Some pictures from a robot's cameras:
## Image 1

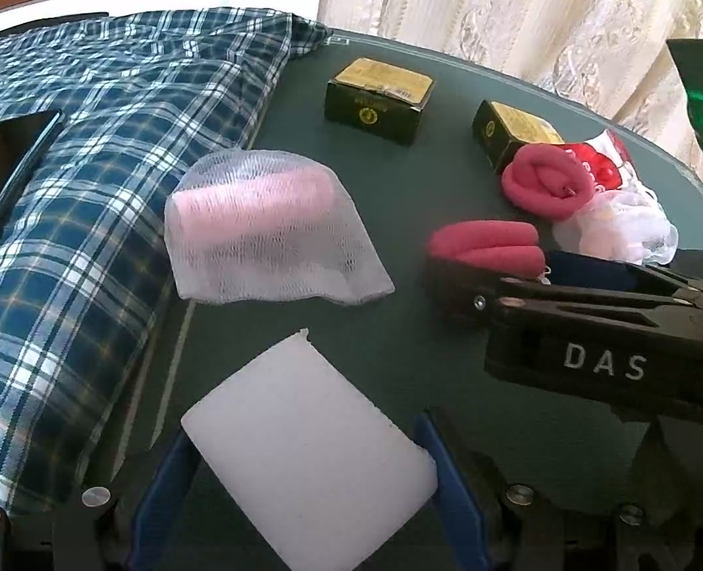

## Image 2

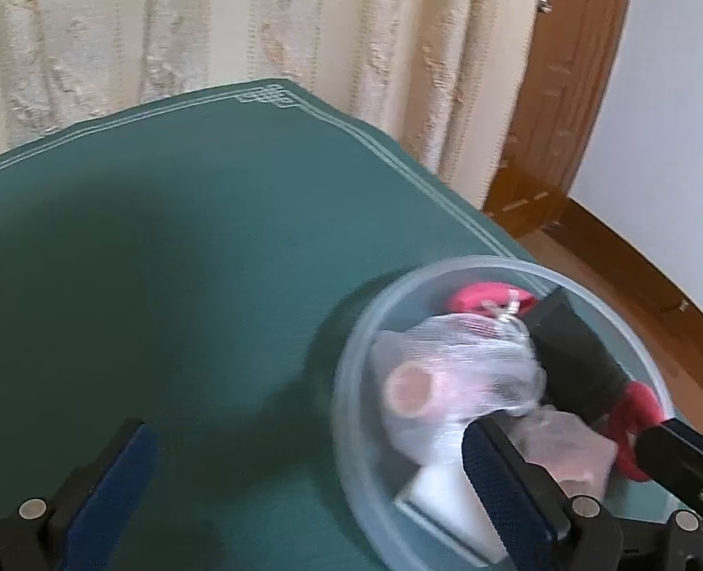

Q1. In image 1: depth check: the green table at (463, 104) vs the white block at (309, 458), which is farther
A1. The green table.

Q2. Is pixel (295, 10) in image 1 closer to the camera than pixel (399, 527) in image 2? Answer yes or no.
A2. No.

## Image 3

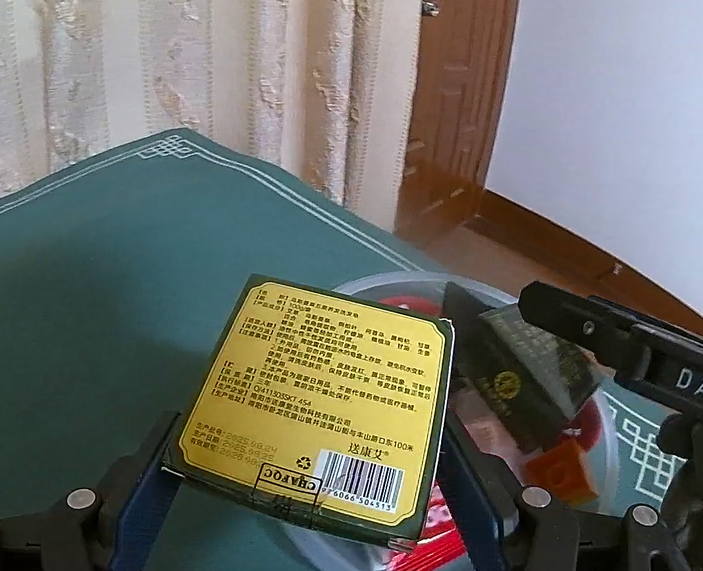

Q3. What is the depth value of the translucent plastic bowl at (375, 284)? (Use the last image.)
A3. About 278 millimetres.

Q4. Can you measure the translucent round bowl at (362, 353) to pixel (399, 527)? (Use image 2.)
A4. About 86 millimetres.

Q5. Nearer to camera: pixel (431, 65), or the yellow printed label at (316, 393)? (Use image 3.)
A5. The yellow printed label at (316, 393).

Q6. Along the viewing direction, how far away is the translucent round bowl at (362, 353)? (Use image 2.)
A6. About 197 millimetres.

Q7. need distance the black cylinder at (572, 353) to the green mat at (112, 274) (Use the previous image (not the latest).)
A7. About 299 millimetres.

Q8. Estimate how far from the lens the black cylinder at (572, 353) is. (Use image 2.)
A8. About 197 millimetres.

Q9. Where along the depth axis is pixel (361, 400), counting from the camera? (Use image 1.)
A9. About 101 millimetres.

